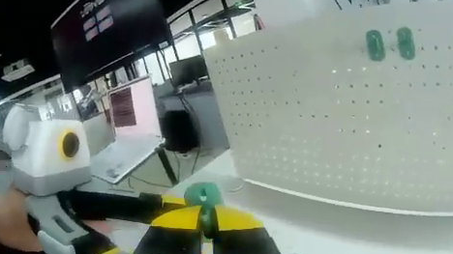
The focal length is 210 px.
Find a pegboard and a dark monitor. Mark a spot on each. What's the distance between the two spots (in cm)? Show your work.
Pegboard: pixel (360, 141), depth ≈ 27.0 cm
Dark monitor: pixel (188, 70), depth ≈ 314.7 cm
Gap across the image ≈ 85.2 cm
Depth gap = 314.7 - 27.0 = 287.7 cm
Distance = √(gap across the image² + depth gap²) = √(85.2² + 287.7²) = 300.1 cm
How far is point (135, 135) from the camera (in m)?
0.80
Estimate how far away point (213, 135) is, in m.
2.80
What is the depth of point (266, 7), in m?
2.48
